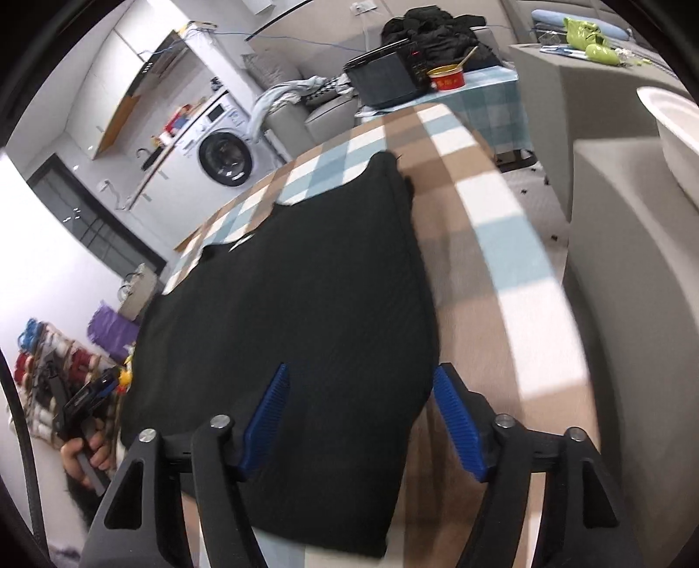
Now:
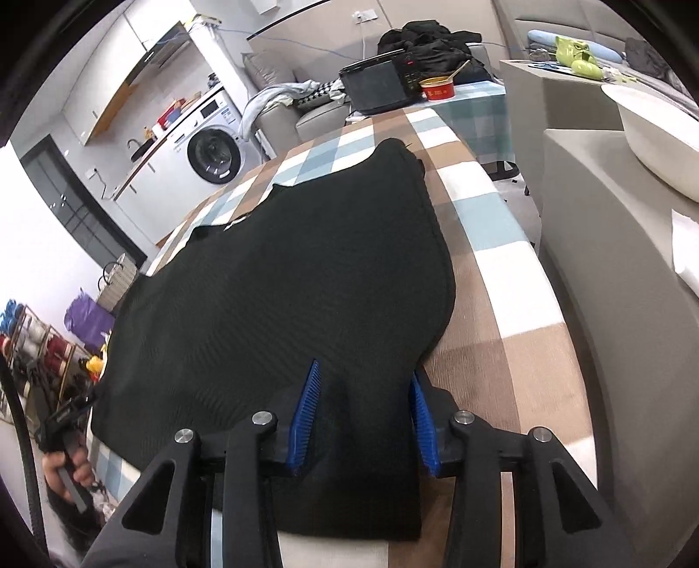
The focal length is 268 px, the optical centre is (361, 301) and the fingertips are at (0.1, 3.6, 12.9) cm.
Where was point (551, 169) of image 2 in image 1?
[582, 190]
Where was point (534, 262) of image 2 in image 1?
[560, 305]
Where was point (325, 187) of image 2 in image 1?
[324, 206]
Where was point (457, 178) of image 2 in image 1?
[478, 196]
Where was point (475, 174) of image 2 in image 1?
[495, 190]
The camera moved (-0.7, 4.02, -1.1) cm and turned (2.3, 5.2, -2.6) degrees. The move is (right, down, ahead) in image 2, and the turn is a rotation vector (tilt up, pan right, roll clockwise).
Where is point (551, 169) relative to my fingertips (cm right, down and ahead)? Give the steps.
Match in image 1: (582, 190)
Lens distortion: too large to triangulate
Depth by eye ~ 15.4 cm
Right of the camera ~ 15.2 cm
Down from the camera ~ -10.6 cm
Offset = (right, down, depth) - fingertips = (15.2, -10.6, 15.4) - (0.1, 3.6, 12.9) = (15.1, -14.2, 2.5) cm
Between the fingers? no
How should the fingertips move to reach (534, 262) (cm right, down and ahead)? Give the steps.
Match in image 1: (560, 305)
Lens distortion: too large to triangulate
Depth by eye ~ 15.0 cm
Right of the camera ~ 11.5 cm
Down from the camera ~ -2.6 cm
Offset = (right, down, depth) - fingertips = (11.5, -2.6, 15.0) - (0.1, 3.6, 12.9) = (11.4, -6.2, 2.1) cm
Between the fingers? no
